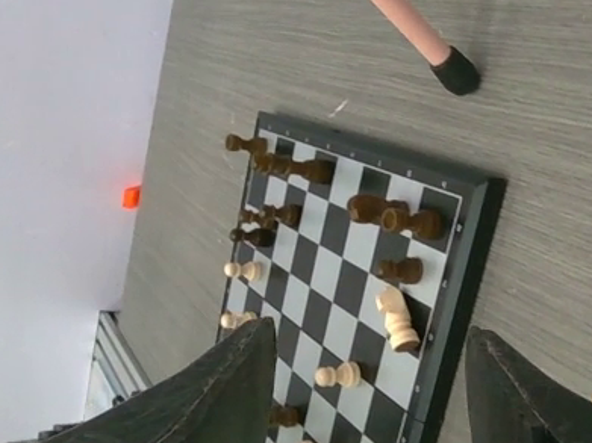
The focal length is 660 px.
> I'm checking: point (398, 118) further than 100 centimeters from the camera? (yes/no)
no
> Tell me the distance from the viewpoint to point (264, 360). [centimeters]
~13.5 centimeters
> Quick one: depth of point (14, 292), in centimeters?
~93.6 centimeters
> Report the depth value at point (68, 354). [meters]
~1.001 meters
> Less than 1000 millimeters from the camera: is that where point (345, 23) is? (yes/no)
yes
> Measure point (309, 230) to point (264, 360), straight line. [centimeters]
~34.5 centimeters
